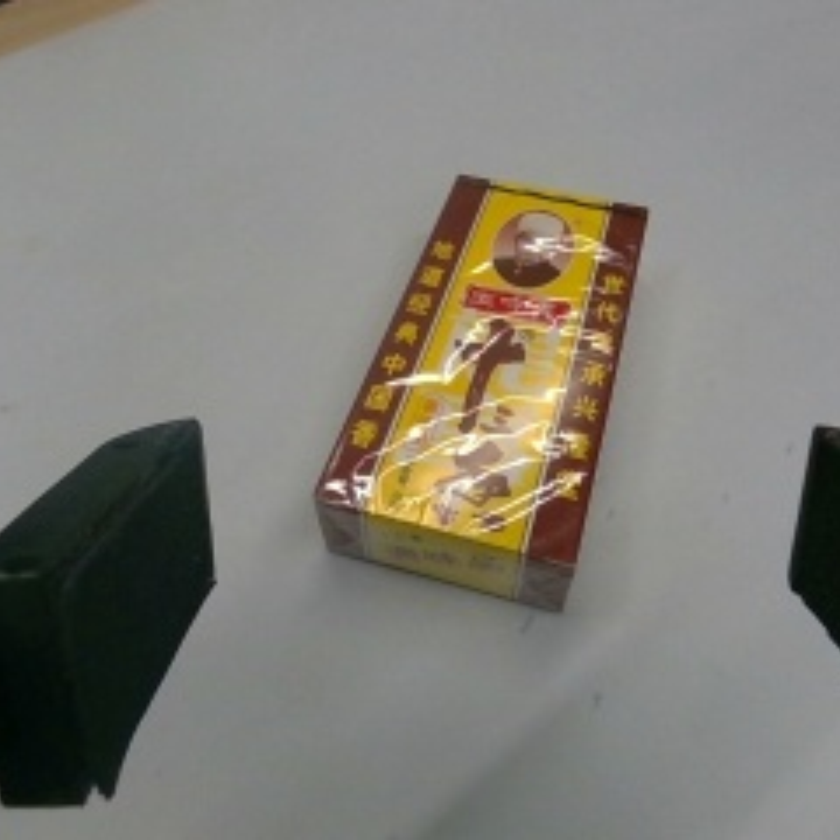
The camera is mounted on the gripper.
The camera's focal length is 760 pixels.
The box at (460, 470) has a width of 5.8 centimeters.
